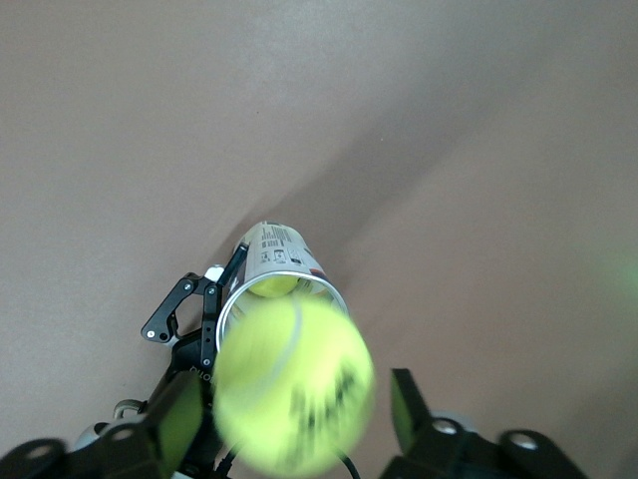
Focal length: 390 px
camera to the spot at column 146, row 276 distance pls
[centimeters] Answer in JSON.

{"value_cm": 39.3}

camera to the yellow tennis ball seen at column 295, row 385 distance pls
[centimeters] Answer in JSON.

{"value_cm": 15.5}

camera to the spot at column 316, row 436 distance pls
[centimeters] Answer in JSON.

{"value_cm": 14.9}

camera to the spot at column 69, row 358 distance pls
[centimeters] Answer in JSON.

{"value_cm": 39.6}

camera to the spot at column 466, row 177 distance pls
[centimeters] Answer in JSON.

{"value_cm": 43.2}

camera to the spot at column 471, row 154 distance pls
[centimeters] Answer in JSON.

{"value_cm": 42.7}

